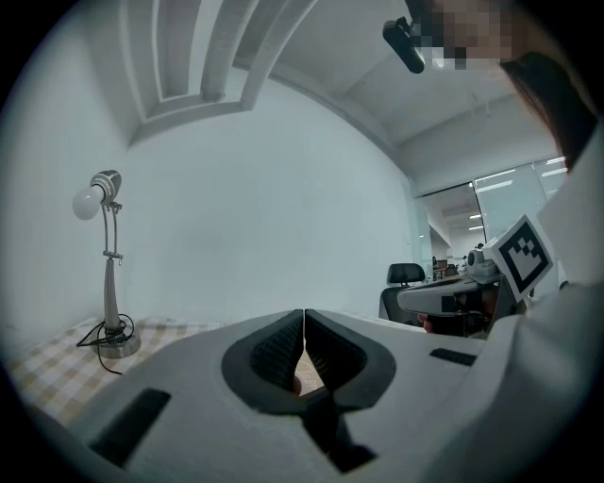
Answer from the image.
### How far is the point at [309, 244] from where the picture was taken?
approximately 71.5 cm

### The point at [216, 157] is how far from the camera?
approximately 52.6 cm

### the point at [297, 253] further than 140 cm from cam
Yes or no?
no

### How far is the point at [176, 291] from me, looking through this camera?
approximately 39.8 cm

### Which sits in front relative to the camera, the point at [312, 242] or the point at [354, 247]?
the point at [312, 242]

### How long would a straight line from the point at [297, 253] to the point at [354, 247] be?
approximately 42.4 cm

